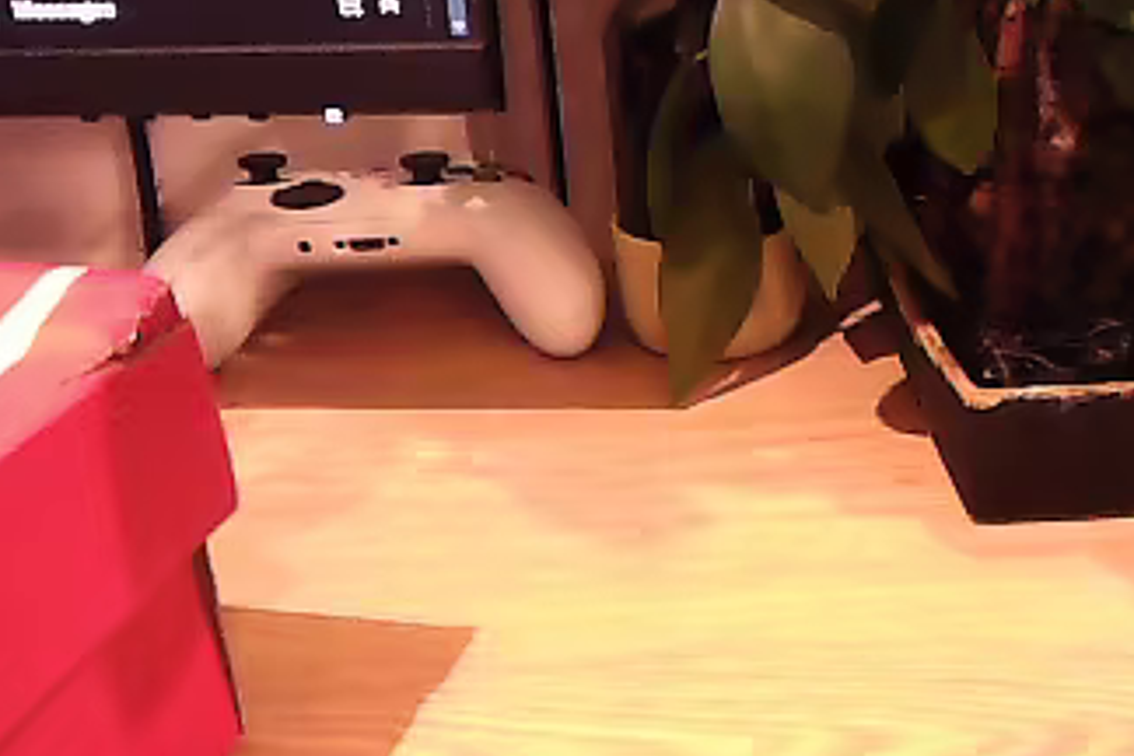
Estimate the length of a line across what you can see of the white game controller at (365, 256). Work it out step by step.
True span ≈ 14.7 cm
Edges: (148, 263), (589, 250)
Apparent span = √((589 - 148)² + (263 - 250)²) = 441 px
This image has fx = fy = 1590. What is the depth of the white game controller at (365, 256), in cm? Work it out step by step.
Distance = focal length × true span / apparent span = 1590 × 14.7 / 441 = 53.0 cm
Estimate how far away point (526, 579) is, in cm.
43.2
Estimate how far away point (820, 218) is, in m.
0.502
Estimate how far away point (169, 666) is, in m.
0.331
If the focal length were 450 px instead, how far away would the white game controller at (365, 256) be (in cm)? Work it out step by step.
Distance = focal length × true span / apparent span = 450 × 14.7 / 441 = 15.0 cm
